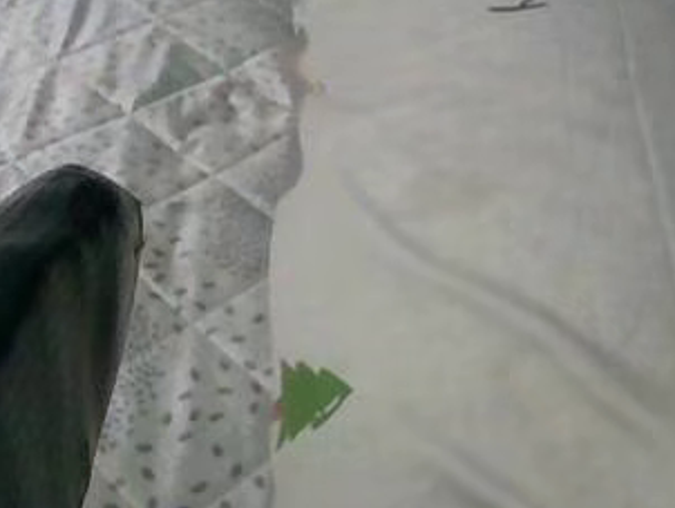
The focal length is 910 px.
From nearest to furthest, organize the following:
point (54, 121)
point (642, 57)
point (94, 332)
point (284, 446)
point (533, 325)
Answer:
point (94, 332) → point (533, 325) → point (284, 446) → point (642, 57) → point (54, 121)

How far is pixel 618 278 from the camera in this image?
36.1cm

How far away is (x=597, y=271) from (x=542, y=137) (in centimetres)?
8.4

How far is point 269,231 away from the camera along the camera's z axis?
619 mm

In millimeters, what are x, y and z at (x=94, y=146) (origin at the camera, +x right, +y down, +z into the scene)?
(-178, -79, 673)

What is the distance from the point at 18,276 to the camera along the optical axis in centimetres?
7.4

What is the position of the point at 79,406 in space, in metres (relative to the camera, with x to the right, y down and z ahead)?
(-0.024, 0.014, 0.086)

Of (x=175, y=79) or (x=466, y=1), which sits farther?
(x=175, y=79)

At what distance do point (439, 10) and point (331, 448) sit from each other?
276 mm

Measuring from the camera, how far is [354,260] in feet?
1.402

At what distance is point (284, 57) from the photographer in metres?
0.764

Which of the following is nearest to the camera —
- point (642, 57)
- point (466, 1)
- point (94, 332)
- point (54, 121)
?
point (94, 332)

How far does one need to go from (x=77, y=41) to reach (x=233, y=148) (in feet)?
0.646

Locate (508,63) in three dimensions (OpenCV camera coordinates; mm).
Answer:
(89, -99, 467)

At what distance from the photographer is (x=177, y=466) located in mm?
491

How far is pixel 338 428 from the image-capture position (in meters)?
0.382

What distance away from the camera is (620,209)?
1.251 feet

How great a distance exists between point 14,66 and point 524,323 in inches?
21.15

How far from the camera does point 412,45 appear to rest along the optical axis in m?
0.520

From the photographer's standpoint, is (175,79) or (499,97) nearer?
(499,97)

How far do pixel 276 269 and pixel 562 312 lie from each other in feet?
0.579

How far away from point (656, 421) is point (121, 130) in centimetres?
47.9

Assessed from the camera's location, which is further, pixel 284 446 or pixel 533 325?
pixel 284 446
